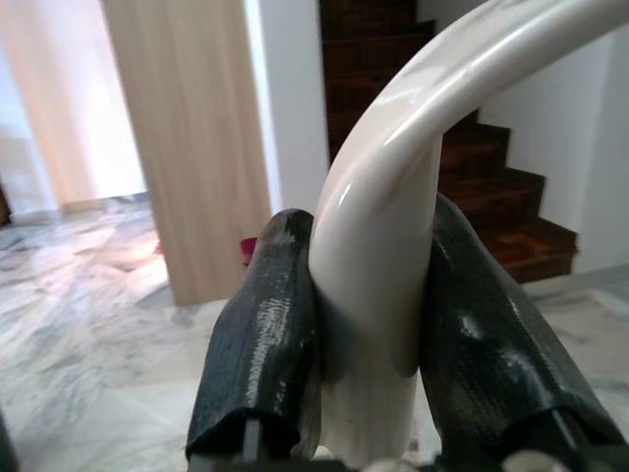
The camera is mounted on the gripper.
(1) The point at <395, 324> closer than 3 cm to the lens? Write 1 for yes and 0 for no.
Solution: 0
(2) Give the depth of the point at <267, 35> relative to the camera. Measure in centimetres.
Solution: Its depth is about 95.5 cm.
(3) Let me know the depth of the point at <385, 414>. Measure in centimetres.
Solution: That's 8.2 cm.
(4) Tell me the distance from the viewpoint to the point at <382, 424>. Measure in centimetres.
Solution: About 8.3 cm from the camera.
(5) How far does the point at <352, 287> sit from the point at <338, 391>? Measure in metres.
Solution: About 0.026 m, straight-line.
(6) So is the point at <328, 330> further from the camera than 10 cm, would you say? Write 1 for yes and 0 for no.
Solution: 0
